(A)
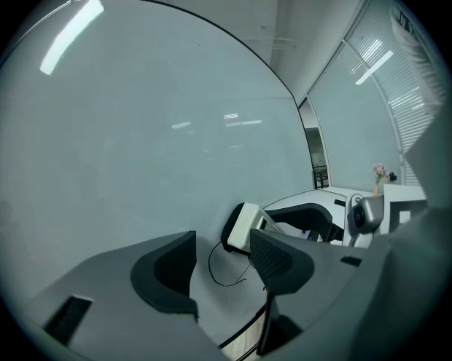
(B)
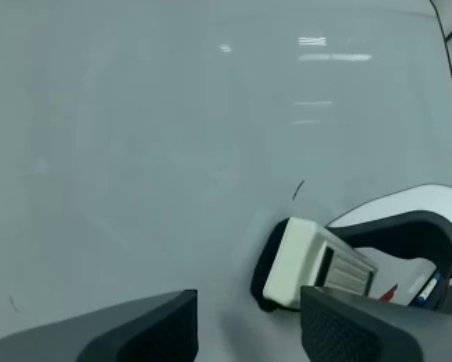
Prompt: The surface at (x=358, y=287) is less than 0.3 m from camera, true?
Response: yep

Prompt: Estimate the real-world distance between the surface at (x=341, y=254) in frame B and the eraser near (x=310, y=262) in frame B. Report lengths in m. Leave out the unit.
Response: 0.029

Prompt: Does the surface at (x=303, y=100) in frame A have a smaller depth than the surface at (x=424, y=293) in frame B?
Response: nope

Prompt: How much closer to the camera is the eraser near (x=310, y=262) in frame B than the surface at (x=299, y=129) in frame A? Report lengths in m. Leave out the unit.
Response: 0.385

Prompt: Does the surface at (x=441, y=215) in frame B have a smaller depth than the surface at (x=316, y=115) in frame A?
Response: yep

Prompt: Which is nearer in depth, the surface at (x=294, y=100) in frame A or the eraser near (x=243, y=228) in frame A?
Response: eraser near (x=243, y=228) in frame A

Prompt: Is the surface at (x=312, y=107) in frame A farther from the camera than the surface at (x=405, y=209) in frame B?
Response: yep

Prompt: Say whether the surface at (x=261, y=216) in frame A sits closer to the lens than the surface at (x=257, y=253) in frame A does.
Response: nope

